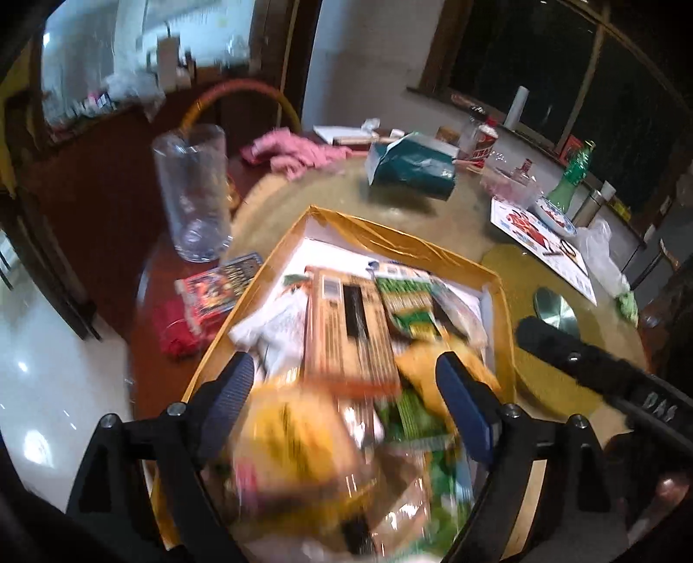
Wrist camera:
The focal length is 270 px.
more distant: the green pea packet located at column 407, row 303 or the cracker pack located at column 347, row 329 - The green pea packet.
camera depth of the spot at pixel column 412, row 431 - 14.8cm.
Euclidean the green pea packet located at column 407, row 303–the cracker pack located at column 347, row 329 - 5.9cm.
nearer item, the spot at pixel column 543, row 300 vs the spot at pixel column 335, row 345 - The spot at pixel column 335, row 345.
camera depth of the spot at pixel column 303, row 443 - 11.4cm.
